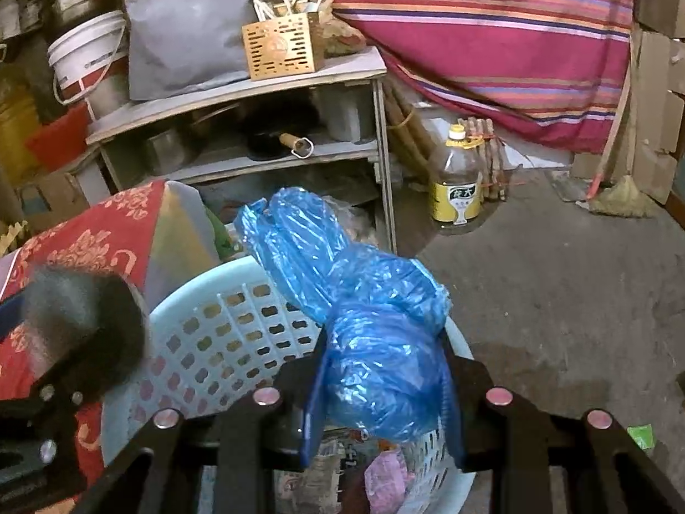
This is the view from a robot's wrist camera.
**Question:** In a horizontally flipped print of this photo, which half, left or right, should you tell a friend to check for the oil bottle at column 458, row 170?
**Answer:** left

**Question:** Where would you grab the pale blue perforated basket at column 224, row 333, its right or left side, to pull it in toward the middle of the image?
**Answer:** right

